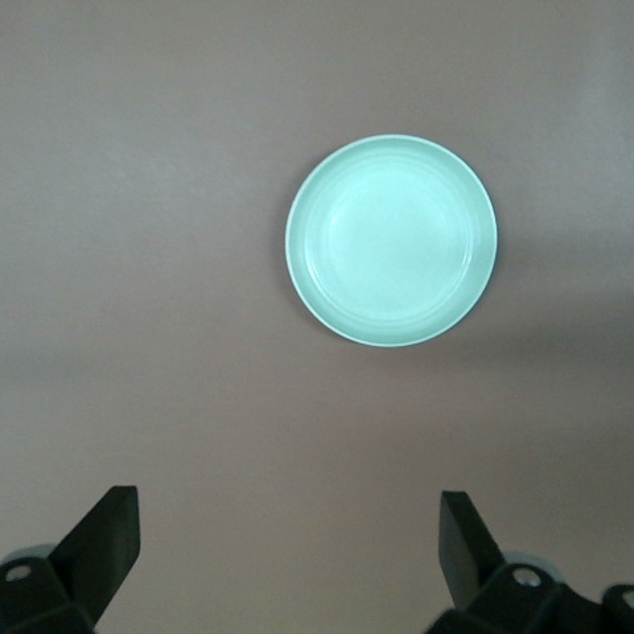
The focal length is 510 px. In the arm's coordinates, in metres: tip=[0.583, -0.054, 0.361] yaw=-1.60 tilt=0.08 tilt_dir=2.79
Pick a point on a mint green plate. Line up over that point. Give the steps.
Mint green plate: at (392, 230)
Spot straight below the gripper: (322, 323)
Offset right in the picture ≈ 0.071 m
Offset up in the picture ≈ 0.093 m
Picture right, in the arm's axes = (cos(yaw), sin(yaw)) = (cos(-1.60), sin(-1.60)) = (-0.029, -1.000)
Picture up, in the arm's axes = (-sin(yaw), cos(yaw)) = (1.000, -0.029)
Move = offset right · picture right + offset up · picture up = 0.071 · (-0.029, -1.000) + 0.093 · (1.000, -0.029) = (0.091, -0.074) m
Target = tip + move = (0.583, -0.054) + (0.091, -0.074) = (0.674, -0.128) m
Distance to move = √(0.091² + (-0.074)²) = 0.117 m
Lined up before moving (within 0.02 m)? 0.117 ≥ 0.02, so no
